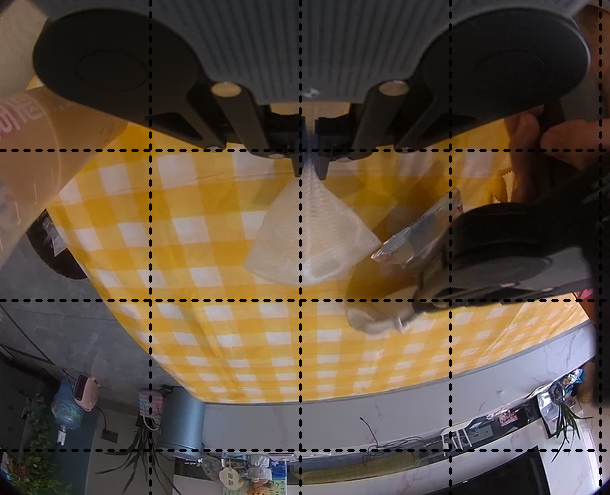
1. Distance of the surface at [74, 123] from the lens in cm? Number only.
10.5
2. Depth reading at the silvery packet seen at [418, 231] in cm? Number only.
20.3
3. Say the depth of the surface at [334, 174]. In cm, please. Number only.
20.8
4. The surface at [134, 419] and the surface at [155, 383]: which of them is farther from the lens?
surface at [134, 419]
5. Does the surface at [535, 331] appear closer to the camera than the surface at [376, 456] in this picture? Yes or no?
yes
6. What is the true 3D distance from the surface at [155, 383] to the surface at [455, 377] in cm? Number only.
174.5
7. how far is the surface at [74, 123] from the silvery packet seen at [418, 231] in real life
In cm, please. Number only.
23.5
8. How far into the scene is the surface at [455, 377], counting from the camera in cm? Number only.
141.6
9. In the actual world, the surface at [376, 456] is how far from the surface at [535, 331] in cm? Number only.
144.9
